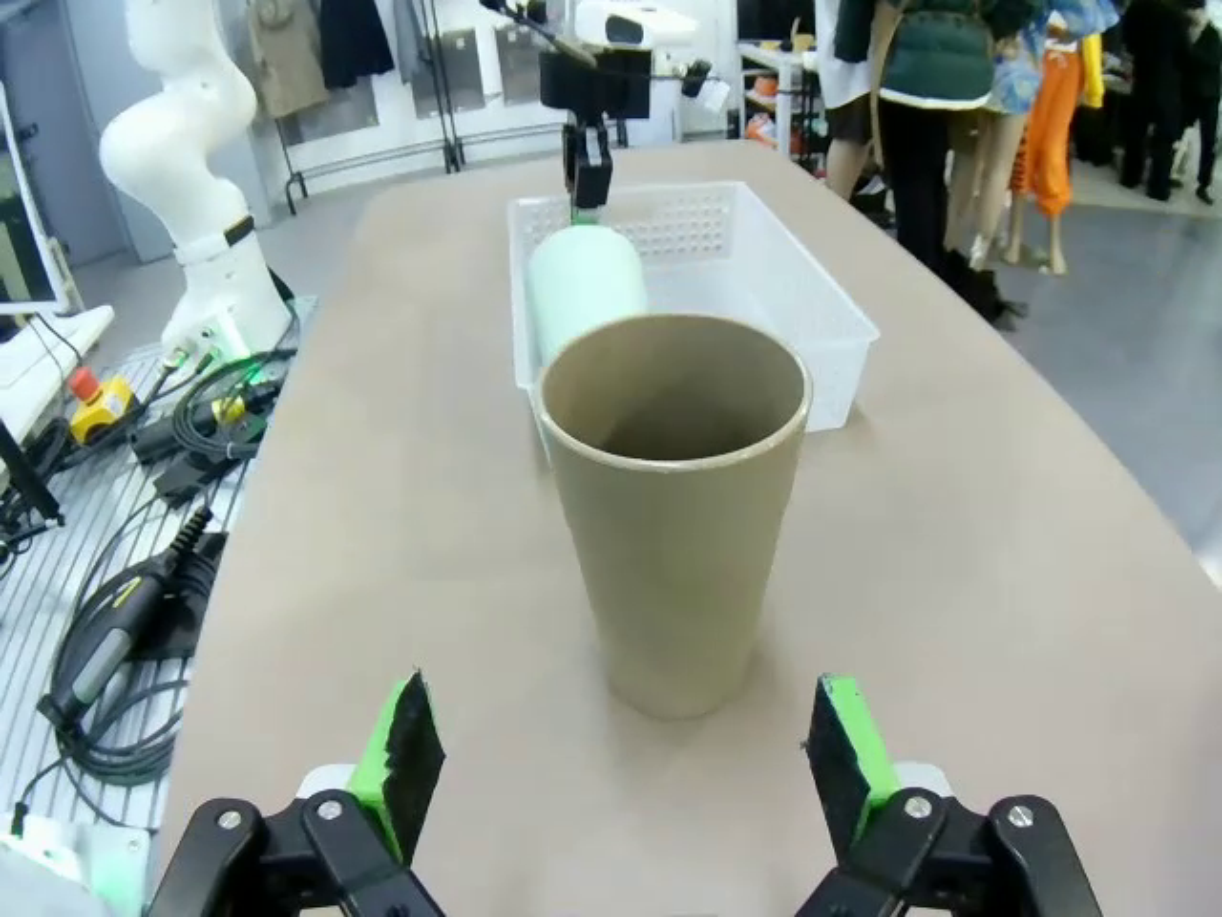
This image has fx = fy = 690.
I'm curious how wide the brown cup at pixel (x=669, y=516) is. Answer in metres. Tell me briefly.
Just about 0.074 m.

